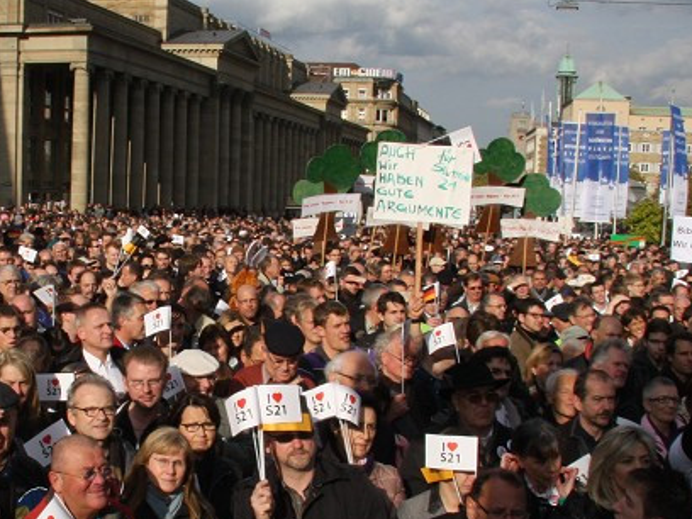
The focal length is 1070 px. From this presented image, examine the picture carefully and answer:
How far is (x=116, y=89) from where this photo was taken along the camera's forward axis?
67513mm

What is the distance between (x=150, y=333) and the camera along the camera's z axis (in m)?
8.54

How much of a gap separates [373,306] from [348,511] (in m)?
6.78

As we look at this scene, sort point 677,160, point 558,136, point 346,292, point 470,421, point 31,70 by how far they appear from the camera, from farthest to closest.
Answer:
point 31,70 > point 558,136 > point 677,160 > point 346,292 > point 470,421

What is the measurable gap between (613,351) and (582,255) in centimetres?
2255

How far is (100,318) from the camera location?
299 inches

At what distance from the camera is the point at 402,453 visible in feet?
22.8

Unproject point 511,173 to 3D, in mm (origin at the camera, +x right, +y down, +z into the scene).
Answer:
(4348, -2257, 29470)

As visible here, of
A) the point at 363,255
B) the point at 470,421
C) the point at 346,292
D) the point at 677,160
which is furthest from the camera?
the point at 677,160

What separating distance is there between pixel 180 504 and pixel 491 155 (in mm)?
24460

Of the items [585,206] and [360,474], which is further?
[585,206]

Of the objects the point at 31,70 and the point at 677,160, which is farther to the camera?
the point at 31,70

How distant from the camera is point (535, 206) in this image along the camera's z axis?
33546mm

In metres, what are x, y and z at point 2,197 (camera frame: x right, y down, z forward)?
(-19.65, -3.60, 59.95)

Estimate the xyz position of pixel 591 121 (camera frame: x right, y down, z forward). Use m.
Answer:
(9.07, -5.13, 41.87)

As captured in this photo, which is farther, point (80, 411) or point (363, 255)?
point (363, 255)

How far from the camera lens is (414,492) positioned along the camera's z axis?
6.05 m

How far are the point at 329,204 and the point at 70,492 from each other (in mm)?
15355

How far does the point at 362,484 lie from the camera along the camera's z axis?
16.0 feet

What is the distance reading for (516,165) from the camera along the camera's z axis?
29789mm

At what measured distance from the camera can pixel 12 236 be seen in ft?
70.7

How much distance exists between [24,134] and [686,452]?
5850 cm

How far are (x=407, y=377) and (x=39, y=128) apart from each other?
64.4m
